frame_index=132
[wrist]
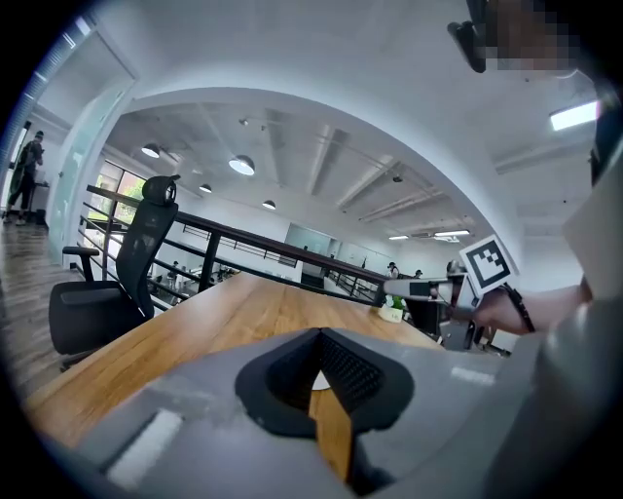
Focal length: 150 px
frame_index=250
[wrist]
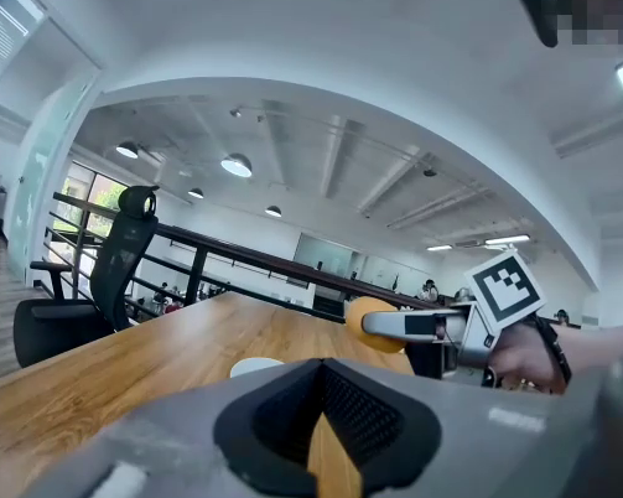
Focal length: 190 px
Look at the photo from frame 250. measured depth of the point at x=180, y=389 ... 0.22 m.
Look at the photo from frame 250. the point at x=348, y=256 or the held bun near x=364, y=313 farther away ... The point at x=348, y=256.
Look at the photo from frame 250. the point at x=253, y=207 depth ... 6.27 m.
